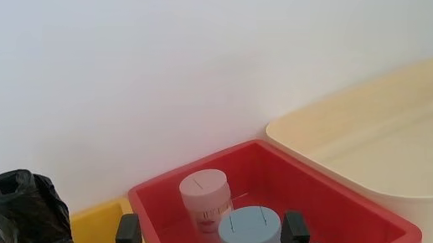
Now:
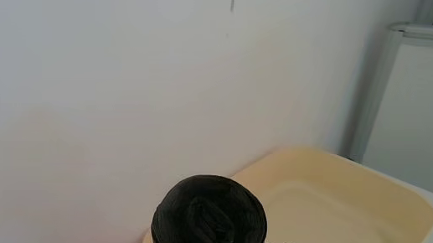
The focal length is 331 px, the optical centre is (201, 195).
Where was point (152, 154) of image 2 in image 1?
[272, 39]
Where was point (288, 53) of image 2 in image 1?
out of view
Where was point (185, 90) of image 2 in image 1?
out of view
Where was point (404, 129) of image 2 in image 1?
out of view
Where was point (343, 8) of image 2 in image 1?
out of view
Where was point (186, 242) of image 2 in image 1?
moved
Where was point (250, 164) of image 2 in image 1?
[380, 76]
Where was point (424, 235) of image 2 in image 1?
out of view
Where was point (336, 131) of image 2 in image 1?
out of view
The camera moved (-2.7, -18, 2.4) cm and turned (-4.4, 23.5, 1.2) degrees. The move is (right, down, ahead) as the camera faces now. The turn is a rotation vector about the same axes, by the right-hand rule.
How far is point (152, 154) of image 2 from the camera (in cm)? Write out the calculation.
Same point in image 1: (272, 39)
Lens distortion: small
Corrected for the turn = (272, 39) rotated by (4.4, -23.5, -1.2) degrees = (131, 7)
Shift in y = 7 − 154 = -147 px
Pixels from centre = 7 − 195 = -188 px
Depth = (focal length × move down − pixels from centre × move ahead) / shift = (331 × (-18) − (-188) × 2.4) / (-147) = (-5958 − (-451.2)) / (-147) = -5506.8 / (-147) = 37.5 cm
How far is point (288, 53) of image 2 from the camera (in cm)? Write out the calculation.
Same point in image 1: out of view, so can't triangulate
Estimated depth ≈ 46.3 cm
